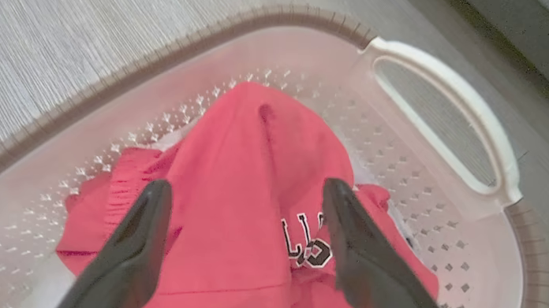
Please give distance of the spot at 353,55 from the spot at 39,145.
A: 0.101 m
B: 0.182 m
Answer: B
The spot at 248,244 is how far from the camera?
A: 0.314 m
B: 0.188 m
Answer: B
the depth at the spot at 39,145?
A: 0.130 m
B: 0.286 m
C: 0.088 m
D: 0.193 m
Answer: D
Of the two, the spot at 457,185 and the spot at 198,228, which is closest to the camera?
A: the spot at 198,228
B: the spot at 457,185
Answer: A
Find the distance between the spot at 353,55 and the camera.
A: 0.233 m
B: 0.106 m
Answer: A
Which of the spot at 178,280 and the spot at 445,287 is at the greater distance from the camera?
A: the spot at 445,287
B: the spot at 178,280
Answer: A
